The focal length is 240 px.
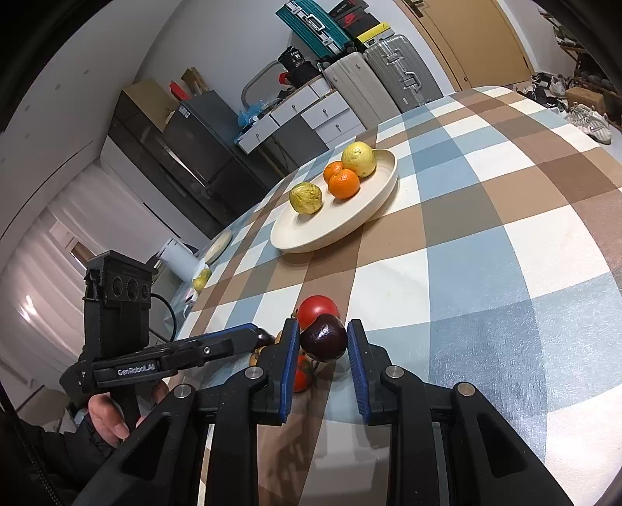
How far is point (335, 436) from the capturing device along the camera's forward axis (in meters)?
0.12

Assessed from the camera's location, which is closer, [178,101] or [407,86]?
[407,86]

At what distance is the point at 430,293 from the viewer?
0.15 metres

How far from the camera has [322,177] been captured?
37.6 centimetres

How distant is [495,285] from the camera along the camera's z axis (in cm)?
11.7

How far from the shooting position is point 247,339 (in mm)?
188

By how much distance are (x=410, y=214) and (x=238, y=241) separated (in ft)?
1.39

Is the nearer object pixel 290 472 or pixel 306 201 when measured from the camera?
pixel 290 472

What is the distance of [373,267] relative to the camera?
19.8cm

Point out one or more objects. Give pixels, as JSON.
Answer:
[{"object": "cream plate", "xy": [322, 230]}]

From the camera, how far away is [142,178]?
2317 millimetres

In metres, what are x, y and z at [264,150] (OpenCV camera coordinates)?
(-0.541, -1.134, 2.020)

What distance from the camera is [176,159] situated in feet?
6.73

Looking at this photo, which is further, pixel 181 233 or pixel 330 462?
pixel 181 233

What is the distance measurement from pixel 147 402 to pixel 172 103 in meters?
3.05

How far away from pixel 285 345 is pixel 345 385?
2.85 inches

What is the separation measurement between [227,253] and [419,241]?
0.46 meters

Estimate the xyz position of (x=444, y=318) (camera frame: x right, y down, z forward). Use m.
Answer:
(0.074, 0.029, 0.129)
